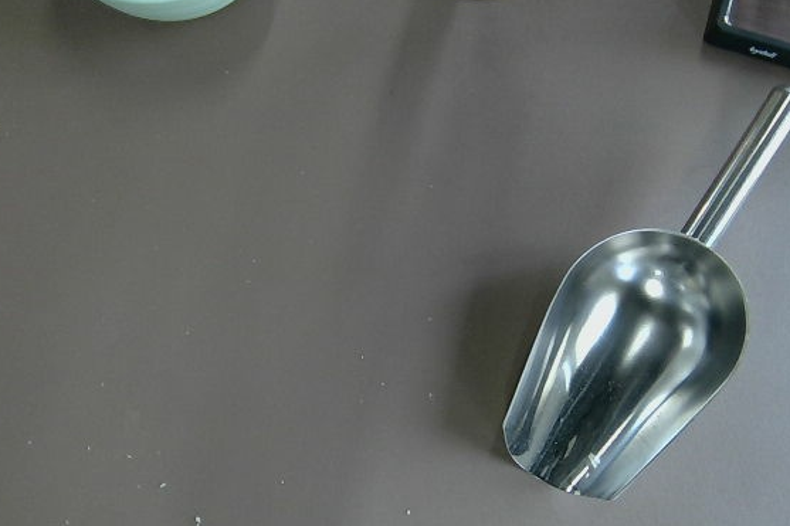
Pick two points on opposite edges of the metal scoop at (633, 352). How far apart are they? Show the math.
True size ≈ 20.3 cm
Edges: (565, 489), (739, 142)
Apparent size = √((739 − 565)² + (489 − 142)²) = 388 px
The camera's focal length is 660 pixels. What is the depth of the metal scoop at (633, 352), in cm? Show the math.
Distance = focal length × true size / apparent size = 660 × 20.3 / 388 = 34.5 cm
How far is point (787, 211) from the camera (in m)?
0.38
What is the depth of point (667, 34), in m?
0.40
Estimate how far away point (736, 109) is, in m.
0.39
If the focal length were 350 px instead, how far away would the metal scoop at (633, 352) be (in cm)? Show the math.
Distance = focal length × true size / apparent size = 350 × 20.3 / 388 = 18.3 cm
